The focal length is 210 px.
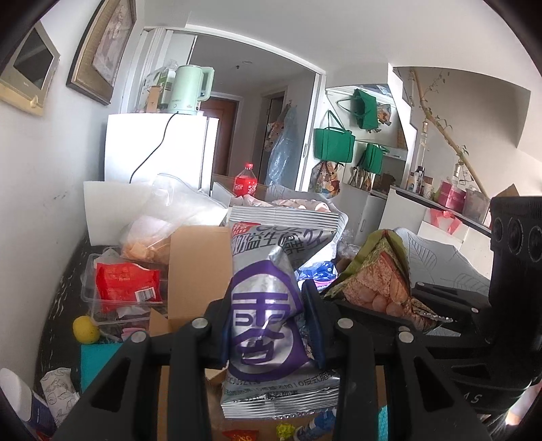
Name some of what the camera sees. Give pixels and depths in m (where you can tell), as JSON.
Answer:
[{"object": "red packet", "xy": [125, 288], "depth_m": 0.309}, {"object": "yellow ball", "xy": [86, 330]}, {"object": "green bag", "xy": [376, 277], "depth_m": 0.123}, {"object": "grey chair", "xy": [437, 261], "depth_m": 0.500}, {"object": "open cardboard box", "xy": [198, 267], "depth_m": 0.363}, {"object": "white fridge", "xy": [161, 151], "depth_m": 0.741}]

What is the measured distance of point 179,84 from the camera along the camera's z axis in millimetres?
687

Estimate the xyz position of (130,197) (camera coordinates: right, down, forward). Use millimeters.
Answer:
(-285, -64, 354)

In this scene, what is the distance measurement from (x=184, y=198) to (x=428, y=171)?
6.785 feet

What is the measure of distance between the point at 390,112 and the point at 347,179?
1.154 meters

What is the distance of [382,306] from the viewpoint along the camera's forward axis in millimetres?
116

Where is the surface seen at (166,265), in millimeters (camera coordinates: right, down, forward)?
(-224, 79, 407)

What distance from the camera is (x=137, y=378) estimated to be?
0.044m

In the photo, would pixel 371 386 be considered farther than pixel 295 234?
No

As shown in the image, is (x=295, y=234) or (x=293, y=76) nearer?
(x=295, y=234)

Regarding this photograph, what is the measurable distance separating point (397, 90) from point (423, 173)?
0.781 m

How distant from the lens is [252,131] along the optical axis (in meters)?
3.002

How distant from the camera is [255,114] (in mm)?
2899

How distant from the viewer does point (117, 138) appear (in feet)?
2.029

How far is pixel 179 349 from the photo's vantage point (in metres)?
0.060

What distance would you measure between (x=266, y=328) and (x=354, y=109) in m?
2.442

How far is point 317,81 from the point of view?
1.607m

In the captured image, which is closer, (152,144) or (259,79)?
(152,144)
